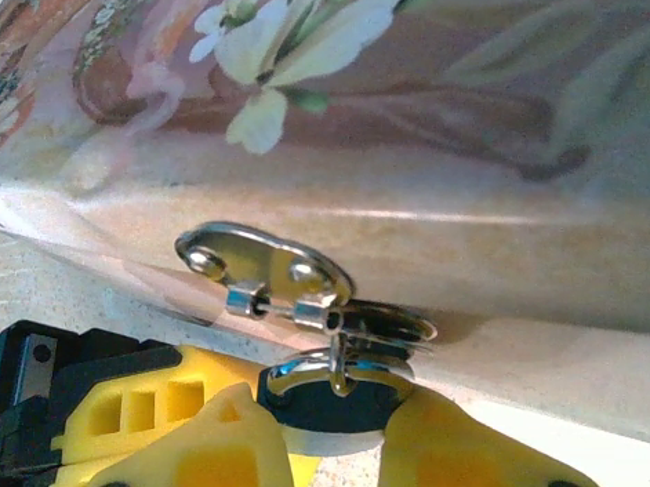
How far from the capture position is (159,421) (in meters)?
0.137

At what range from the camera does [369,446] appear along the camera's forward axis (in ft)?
0.238

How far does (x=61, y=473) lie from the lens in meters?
0.137

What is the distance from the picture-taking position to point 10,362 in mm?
173

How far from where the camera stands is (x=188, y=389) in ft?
0.462

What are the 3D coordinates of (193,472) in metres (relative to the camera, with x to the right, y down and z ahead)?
(-0.016, 0.028, 0.068)

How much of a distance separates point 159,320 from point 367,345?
0.278 metres

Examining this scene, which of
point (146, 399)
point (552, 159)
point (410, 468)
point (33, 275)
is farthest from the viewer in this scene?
point (33, 275)

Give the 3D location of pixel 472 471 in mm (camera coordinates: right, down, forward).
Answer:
(18, 28, 68)

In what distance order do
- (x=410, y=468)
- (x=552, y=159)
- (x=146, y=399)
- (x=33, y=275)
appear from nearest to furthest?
(x=552, y=159) → (x=410, y=468) → (x=146, y=399) → (x=33, y=275)

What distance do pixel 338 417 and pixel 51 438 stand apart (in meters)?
0.098

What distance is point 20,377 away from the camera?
17.2cm

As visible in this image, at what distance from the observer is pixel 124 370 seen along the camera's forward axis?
14.6cm

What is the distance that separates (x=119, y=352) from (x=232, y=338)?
0.379ft

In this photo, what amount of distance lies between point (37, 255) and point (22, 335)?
0.998 feet

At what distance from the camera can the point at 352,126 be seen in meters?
0.067

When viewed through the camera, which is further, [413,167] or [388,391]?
[388,391]

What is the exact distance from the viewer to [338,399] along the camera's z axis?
0.093 m

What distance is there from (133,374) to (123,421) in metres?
0.012

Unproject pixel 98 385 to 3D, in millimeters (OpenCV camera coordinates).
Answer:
(-61, 38, 146)

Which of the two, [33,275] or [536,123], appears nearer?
[536,123]

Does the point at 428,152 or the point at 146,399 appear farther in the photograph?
the point at 146,399
